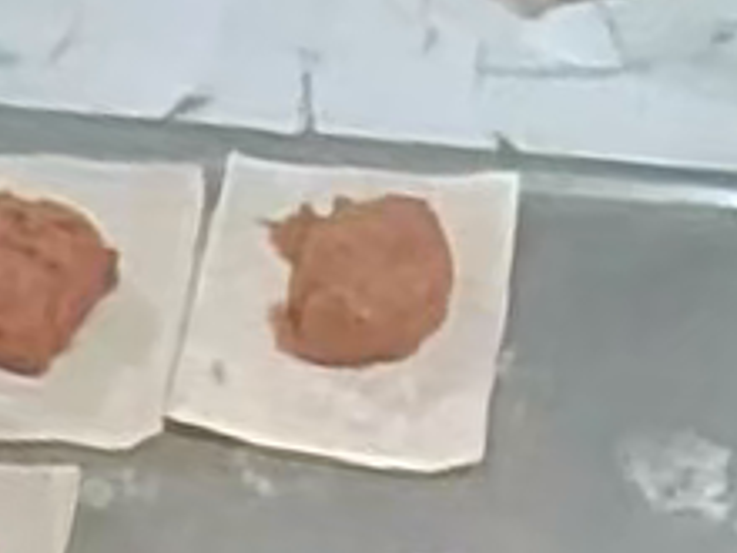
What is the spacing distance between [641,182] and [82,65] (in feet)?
0.489

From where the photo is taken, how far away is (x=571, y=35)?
1.920ft

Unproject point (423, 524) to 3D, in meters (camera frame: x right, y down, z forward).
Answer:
(0.012, 0.055, 0.489)

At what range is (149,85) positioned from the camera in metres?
0.578

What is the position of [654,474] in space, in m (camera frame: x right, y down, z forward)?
(0.063, 0.044, 0.495)

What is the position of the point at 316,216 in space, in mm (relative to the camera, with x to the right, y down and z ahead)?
(-13, -15, 537)

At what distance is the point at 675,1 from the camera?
1.937 feet

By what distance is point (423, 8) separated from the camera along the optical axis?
593mm

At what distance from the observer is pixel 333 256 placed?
0.509 metres

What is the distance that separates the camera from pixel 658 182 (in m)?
0.549

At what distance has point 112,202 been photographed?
53.4 centimetres

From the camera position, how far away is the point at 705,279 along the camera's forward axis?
52.7cm

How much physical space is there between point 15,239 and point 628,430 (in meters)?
0.149

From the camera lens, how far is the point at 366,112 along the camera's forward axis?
1.883 feet
